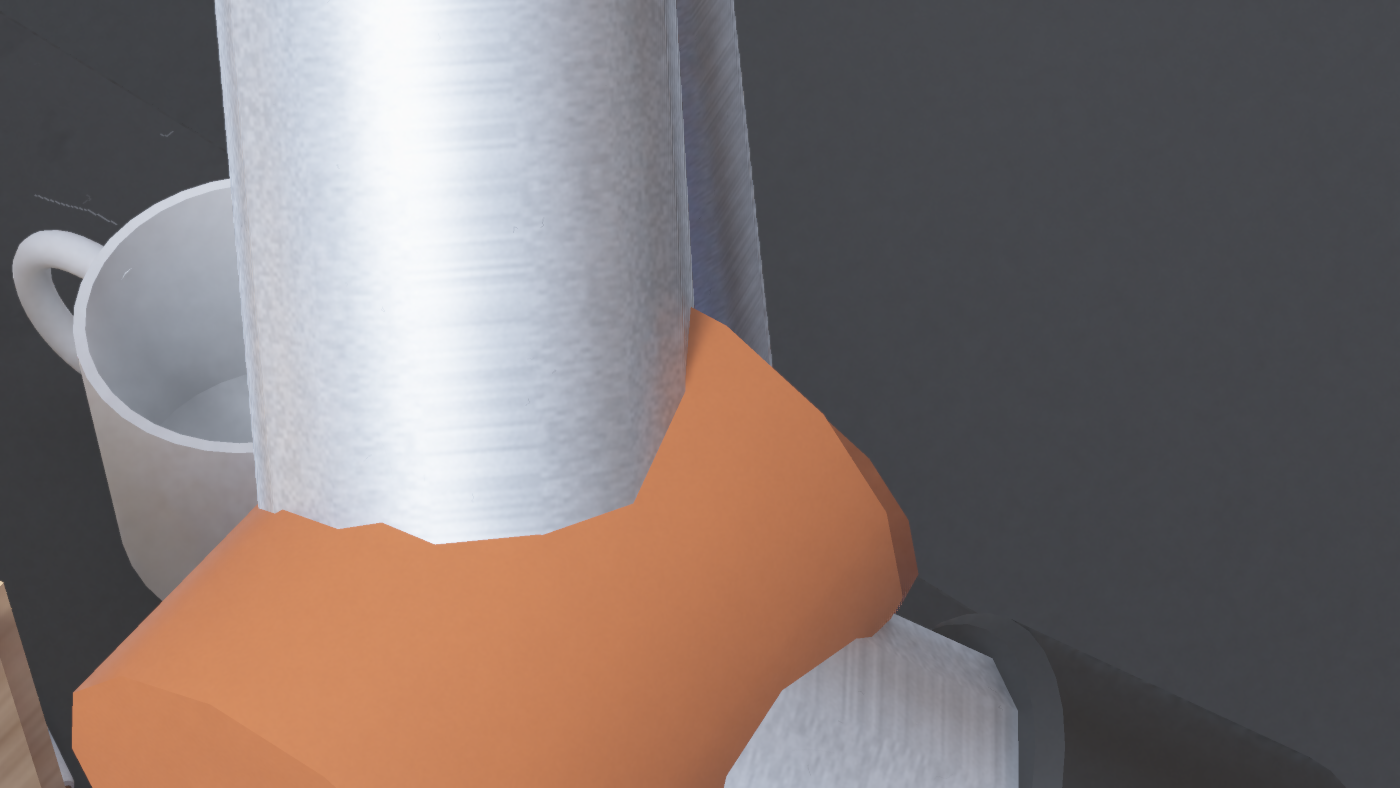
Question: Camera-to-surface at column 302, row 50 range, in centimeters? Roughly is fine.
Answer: 37 cm

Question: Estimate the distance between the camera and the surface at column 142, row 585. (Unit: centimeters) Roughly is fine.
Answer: 77 cm

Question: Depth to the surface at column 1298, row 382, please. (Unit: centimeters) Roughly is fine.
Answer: 165 cm

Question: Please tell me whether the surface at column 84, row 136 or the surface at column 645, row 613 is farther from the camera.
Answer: the surface at column 84, row 136

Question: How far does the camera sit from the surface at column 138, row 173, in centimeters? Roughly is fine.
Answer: 86 cm

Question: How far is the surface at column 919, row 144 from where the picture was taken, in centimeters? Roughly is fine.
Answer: 176 cm

